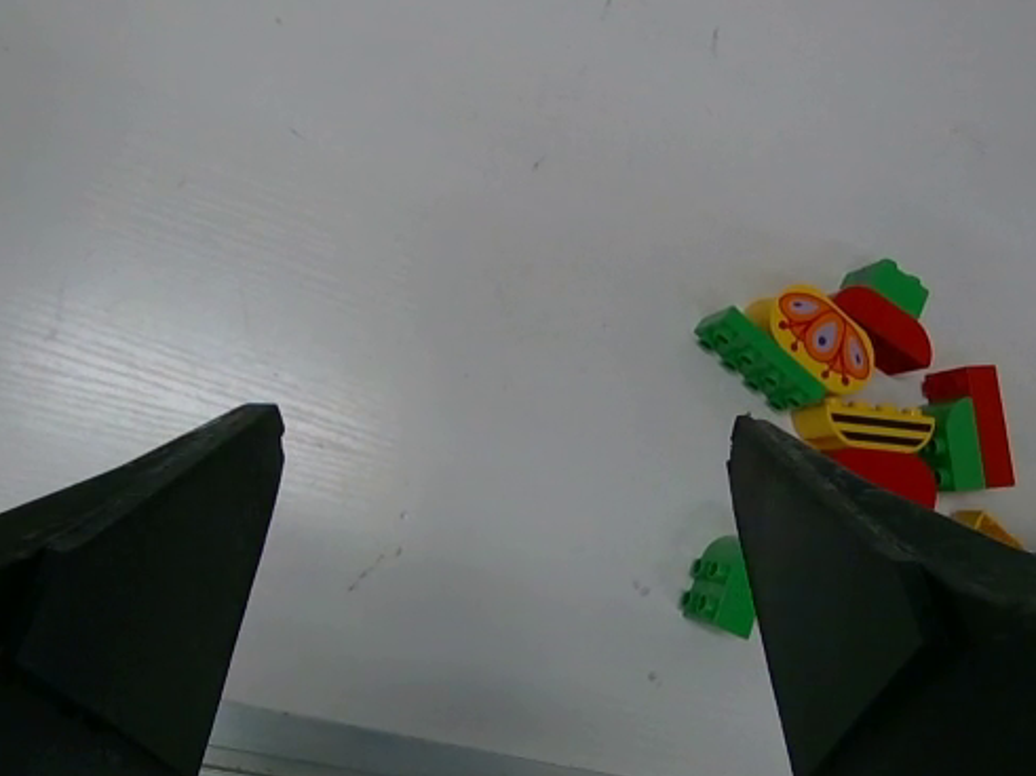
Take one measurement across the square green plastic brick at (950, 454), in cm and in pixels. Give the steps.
Real size ≈ 4.3 cm
Opposite edges: (943, 404), (956, 489)
Apparent size = √((956 − 943)² + (489 − 404)²) = 86 px
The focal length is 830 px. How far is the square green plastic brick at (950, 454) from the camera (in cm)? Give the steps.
Depth = focal length × real size / apparent size = 830 × 4.3 / 86 = 41.5 cm
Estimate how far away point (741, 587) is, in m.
0.368
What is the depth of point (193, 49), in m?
0.377
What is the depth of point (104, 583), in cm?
9.1
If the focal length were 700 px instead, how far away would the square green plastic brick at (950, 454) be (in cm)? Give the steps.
Depth = focal length × real size / apparent size = 700 × 4.3 / 86 = 35.0 cm
